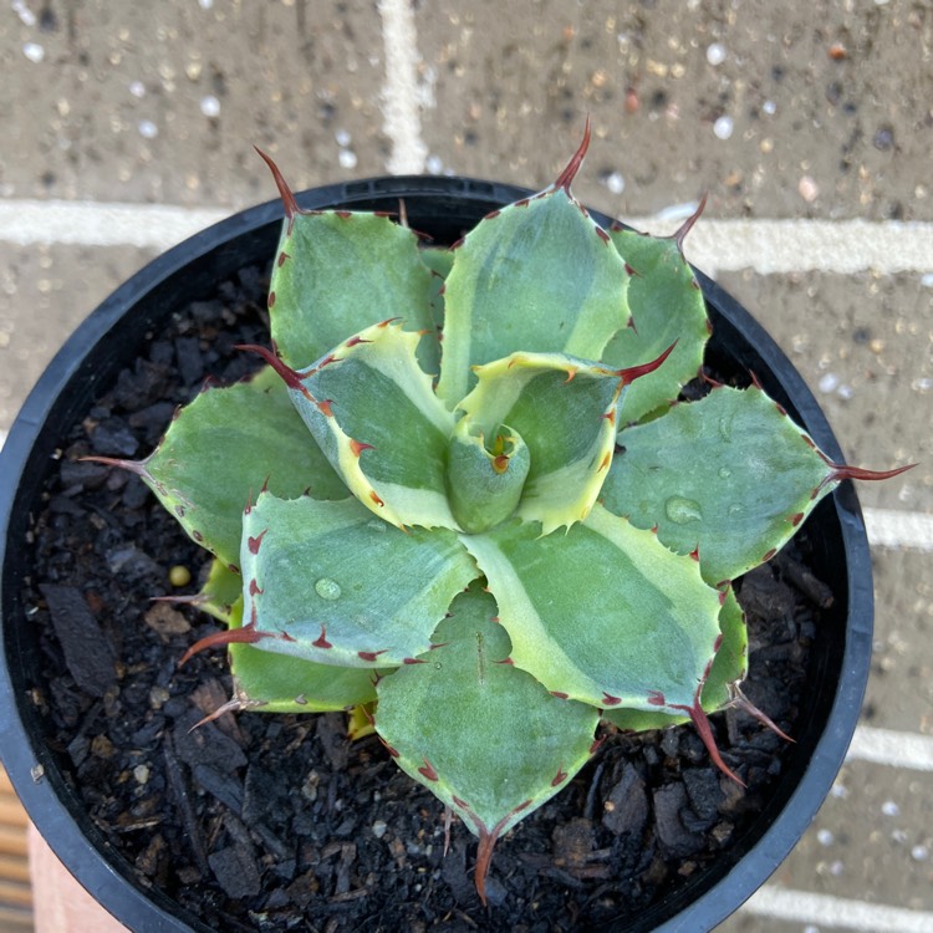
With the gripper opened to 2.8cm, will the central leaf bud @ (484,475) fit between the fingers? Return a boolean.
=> True
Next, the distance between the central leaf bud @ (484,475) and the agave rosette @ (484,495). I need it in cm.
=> 0.5cm
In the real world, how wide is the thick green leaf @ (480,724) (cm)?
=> 3.2cm
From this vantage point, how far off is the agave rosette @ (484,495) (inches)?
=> 9.1in
